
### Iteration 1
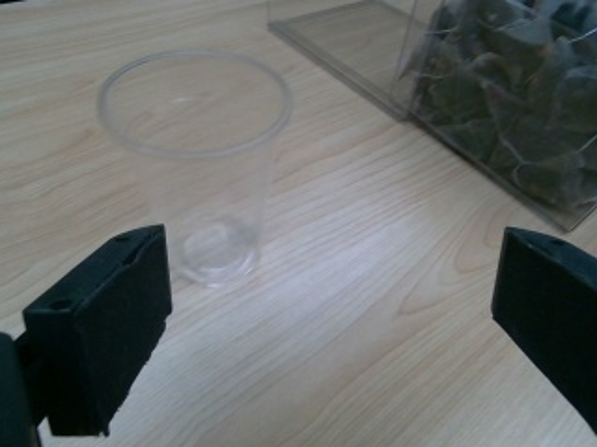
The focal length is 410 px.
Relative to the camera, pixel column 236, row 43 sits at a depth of 37.3 cm.
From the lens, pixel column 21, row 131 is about 26.6 cm away.

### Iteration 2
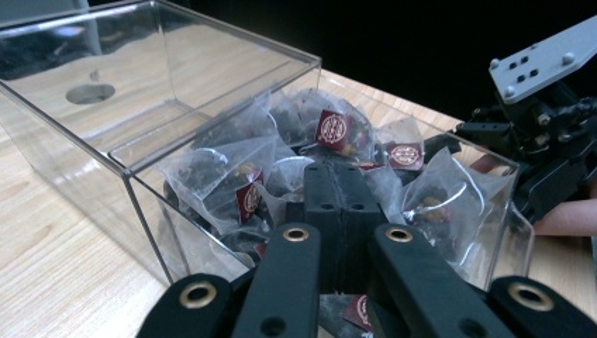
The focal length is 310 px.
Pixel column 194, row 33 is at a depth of 27.2 cm.
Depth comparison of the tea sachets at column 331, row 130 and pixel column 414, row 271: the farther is the tea sachets at column 331, row 130.
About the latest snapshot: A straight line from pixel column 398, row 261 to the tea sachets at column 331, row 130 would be 12.1 cm long.
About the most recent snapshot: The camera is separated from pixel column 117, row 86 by 29.2 cm.
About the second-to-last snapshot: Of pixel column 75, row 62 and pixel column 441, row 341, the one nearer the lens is pixel column 441, row 341.
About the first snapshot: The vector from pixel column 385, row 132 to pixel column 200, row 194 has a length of 19.5 cm.
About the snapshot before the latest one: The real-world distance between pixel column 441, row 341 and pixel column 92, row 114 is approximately 27.1 cm.
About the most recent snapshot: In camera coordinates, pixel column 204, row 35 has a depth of 26.7 cm.
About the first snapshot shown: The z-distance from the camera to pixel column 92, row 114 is 28.5 cm.
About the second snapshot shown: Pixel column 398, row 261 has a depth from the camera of 6.4 cm.
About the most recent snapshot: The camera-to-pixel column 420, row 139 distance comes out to 19.3 cm.
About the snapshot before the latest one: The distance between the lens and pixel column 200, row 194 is 14.6 cm.
